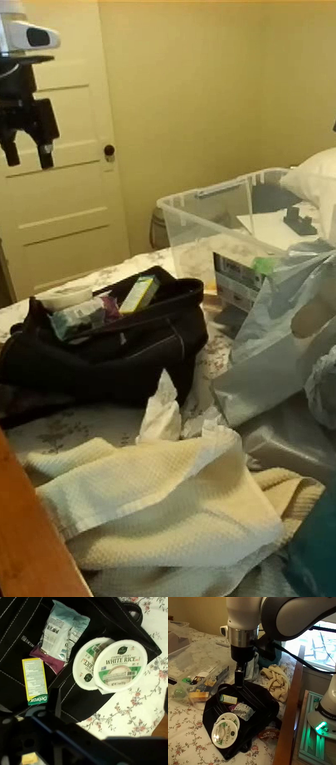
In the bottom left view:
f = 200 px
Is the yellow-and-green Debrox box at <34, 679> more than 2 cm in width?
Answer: yes
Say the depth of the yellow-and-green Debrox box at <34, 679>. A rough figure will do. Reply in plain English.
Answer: From the viewpoint of this photo, the yellow-and-green Debrox box at <34, 679> is 44 cm away.
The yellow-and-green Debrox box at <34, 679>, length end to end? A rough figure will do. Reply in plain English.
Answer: Lengthwise, the yellow-and-green Debrox box at <34, 679> comes in at around 10 cm.
